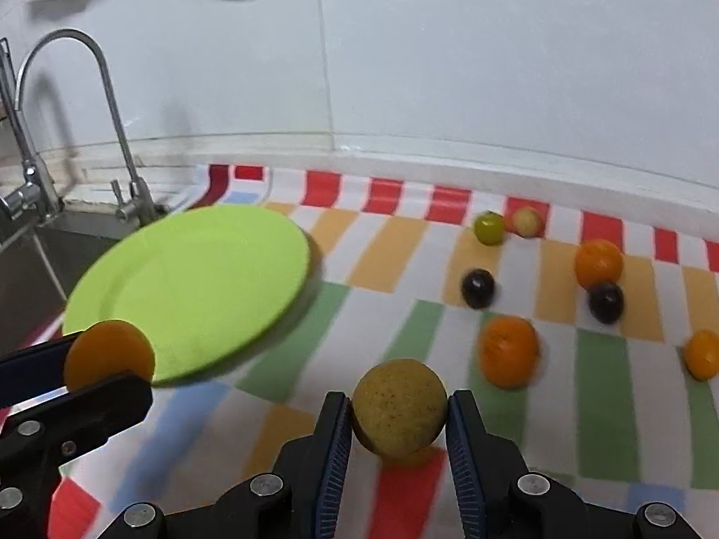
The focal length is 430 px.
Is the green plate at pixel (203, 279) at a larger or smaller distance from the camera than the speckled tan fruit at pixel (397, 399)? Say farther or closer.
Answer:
farther
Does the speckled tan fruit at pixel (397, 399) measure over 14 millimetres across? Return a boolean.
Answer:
true
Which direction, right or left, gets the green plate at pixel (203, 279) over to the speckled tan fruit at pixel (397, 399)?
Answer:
right
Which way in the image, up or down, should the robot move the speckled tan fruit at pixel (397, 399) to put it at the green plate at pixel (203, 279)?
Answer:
up
